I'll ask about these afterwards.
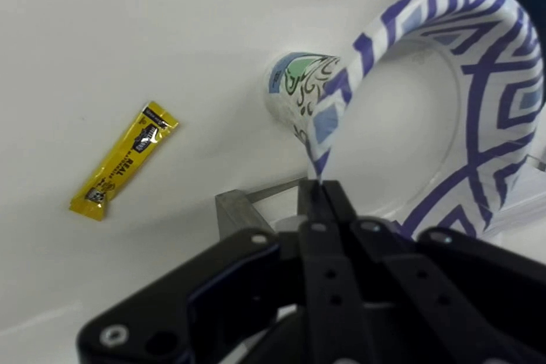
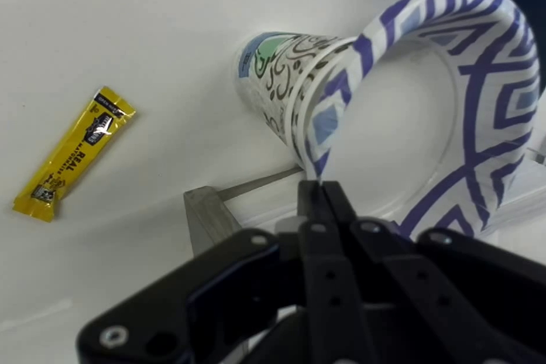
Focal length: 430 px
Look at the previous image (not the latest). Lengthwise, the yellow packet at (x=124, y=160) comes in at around 110 mm.
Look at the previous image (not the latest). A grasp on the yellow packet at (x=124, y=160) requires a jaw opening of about 27 mm.
